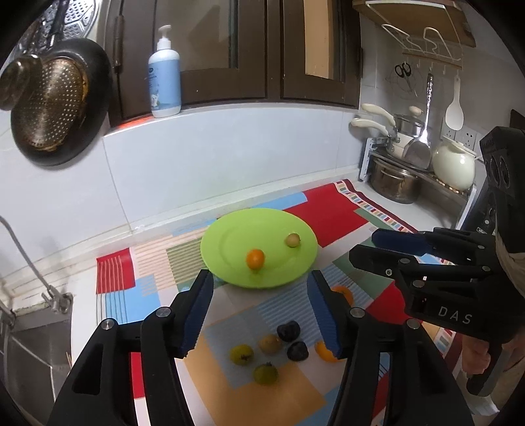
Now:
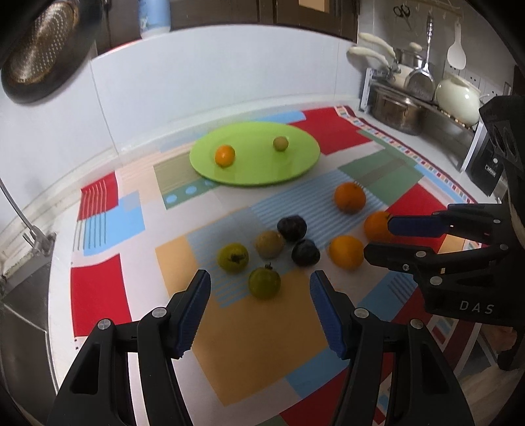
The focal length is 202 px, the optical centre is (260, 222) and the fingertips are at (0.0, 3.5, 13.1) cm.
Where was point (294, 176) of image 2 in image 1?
[292, 280]
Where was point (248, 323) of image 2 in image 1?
[253, 399]
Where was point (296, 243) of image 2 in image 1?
[291, 344]
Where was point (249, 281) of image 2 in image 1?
[254, 373]
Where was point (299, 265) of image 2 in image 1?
[292, 360]
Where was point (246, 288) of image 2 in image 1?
[251, 377]
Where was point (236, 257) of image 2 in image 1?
[244, 356]
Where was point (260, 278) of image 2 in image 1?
[262, 371]
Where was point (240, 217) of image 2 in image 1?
[247, 316]
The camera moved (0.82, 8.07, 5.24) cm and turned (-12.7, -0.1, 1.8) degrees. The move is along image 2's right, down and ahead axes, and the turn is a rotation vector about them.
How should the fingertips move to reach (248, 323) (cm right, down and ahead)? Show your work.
Same point in image 1: (253, 399)
Lens distortion: too large to triangulate
Depth by eye ≈ 15.8 cm
Right of the camera ≈ -1.0 cm
Down from the camera ≈ 8.7 cm
Offset = (right, down, depth) - fingertips = (-1.0, 8.7, 15.8) - (0.0, 3.5, 13.1) = (-1.0, 5.2, 2.7) cm
Is that point where the fingertips would close? no
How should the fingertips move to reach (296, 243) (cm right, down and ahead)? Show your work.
Same point in image 1: (291, 344)
Lens distortion: too large to triangulate
Depth by eye ≈ 19.4 cm
Right of the camera = (x - centre x) * depth / focal length = (296 - 260) * 19.4 / 202 = 3.5 cm
Down from the camera = (y - centre y) * depth / focal length = (243 - 222) * 19.4 / 202 = 2.0 cm
Offset = (right, down, depth) - fingertips = (3.5, 2.0, 19.4) - (0.0, 3.5, 13.1) = (3.5, -1.5, 6.3) cm
Is that point where the fingertips would close? no
